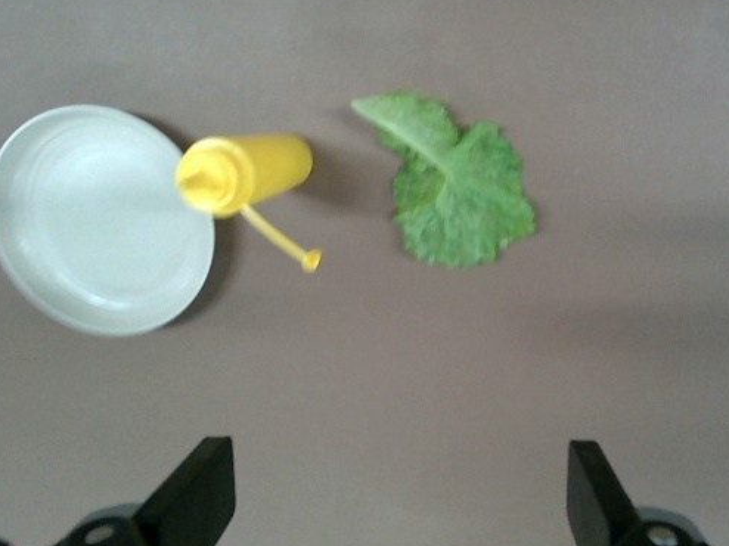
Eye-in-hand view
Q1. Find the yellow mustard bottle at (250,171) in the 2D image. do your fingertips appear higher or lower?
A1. lower

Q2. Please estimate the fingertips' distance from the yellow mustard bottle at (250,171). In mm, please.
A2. 240

